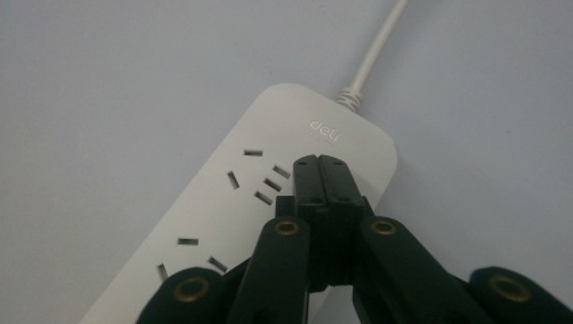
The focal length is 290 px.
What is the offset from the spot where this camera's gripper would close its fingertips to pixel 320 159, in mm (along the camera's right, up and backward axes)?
(3, 7, 9)

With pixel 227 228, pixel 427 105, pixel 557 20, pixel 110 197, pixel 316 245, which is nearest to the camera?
pixel 316 245

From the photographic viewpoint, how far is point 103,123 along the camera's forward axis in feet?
0.519

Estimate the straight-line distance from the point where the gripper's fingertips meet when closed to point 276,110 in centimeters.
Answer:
3.5

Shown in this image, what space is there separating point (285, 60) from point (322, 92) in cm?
3.1

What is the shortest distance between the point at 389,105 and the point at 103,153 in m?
0.157

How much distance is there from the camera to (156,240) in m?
0.108

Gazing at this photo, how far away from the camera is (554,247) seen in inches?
5.58

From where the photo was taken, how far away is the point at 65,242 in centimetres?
13.7

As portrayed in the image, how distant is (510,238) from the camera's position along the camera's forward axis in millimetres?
143

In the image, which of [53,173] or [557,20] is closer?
[53,173]

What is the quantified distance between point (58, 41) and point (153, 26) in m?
0.056

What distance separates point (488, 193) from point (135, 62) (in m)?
0.208

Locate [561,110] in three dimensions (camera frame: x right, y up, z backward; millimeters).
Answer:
(158, 30, -168)

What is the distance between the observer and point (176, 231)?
0.110 metres

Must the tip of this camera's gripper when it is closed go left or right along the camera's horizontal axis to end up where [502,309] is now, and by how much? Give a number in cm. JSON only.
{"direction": "right", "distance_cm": 2.7}

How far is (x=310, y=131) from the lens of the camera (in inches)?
4.88

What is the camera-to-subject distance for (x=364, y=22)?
187 millimetres

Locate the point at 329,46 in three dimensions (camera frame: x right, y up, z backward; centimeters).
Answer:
(2.6, 7.1, -17.9)

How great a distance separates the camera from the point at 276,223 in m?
0.072

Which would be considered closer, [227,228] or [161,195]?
[227,228]

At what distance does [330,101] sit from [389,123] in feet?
0.163

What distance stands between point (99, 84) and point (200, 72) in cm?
5.8

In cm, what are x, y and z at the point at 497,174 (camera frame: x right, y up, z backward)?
(11.2, -0.7, -15.4)

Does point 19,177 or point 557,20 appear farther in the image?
point 557,20

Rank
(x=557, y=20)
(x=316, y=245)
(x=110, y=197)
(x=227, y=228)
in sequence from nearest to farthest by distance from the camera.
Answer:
(x=316, y=245) → (x=227, y=228) → (x=110, y=197) → (x=557, y=20)

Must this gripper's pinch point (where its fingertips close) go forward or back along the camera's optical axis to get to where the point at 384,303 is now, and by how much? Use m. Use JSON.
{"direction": "back", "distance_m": 0.054}
